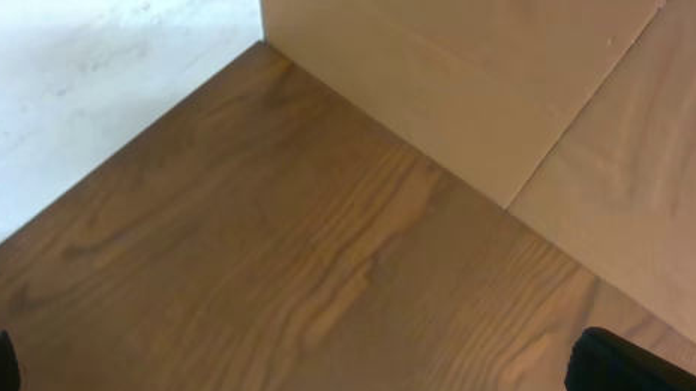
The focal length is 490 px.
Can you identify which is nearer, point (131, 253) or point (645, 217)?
point (645, 217)

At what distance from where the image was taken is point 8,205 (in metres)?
0.52

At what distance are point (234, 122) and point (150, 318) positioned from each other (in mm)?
273

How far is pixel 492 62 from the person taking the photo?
0.45 metres

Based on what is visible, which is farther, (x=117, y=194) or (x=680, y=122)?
(x=117, y=194)

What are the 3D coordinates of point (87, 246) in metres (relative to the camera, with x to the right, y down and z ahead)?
(-0.308, 0.060, 0.548)

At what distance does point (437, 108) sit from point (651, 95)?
21.5cm

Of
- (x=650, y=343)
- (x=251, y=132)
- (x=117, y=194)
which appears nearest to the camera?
(x=650, y=343)

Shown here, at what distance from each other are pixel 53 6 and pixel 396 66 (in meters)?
0.35

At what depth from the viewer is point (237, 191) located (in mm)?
593

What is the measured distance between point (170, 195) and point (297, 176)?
0.16 m

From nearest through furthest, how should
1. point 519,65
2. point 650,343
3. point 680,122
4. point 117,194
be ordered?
1. point 680,122
2. point 519,65
3. point 650,343
4. point 117,194

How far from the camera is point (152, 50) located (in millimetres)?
554

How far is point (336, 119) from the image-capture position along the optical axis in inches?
25.61

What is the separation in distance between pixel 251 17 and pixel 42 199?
1.186ft

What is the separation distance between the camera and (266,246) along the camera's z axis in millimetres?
561

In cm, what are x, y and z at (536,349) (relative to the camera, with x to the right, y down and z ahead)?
(19.5, 16.2, 52.8)

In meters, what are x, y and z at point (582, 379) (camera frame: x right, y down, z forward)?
(0.045, 0.036, 0.099)

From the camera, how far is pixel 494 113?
50.0 cm

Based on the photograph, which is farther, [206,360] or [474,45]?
[206,360]

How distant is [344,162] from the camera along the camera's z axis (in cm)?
62.0

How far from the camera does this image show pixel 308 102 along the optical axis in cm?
66.2

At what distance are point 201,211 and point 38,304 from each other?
8.21 inches
